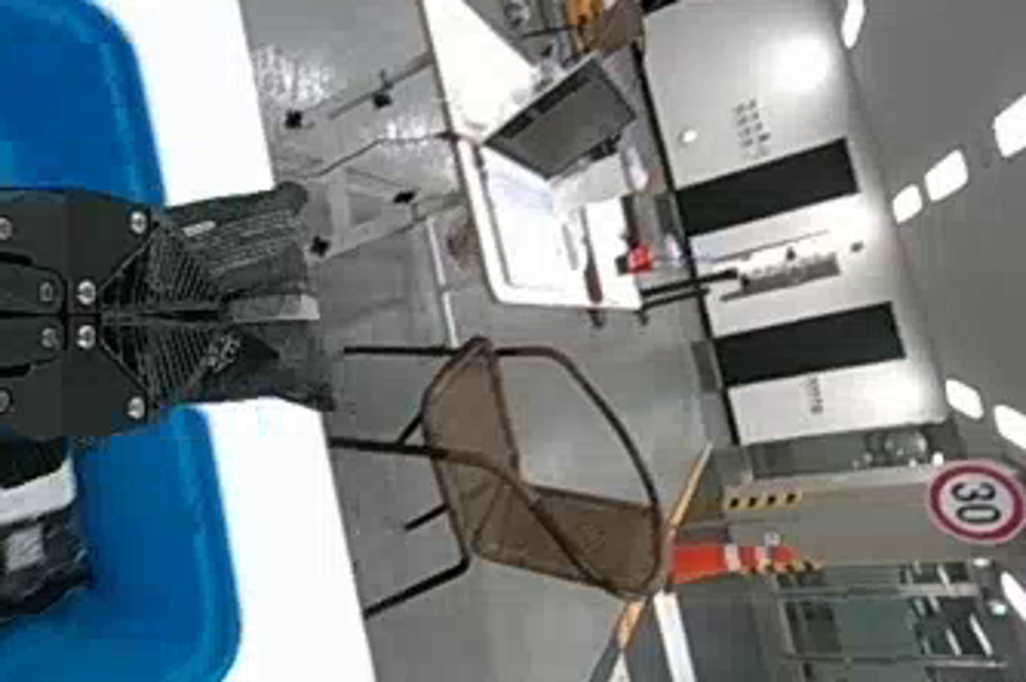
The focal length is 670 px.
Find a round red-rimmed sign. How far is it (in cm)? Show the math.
Pixel: (981, 505)
Edge pixels: (979, 462), (979, 542)
Apparent size = 542 - 462 = 80 px
Real size: about 44.5 cm
Depth = focal length * real size / apparent size = 670 * 44.5 / 80 = 372.7 cm
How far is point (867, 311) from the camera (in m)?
7.362
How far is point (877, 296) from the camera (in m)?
7.296
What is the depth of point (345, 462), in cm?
181.7
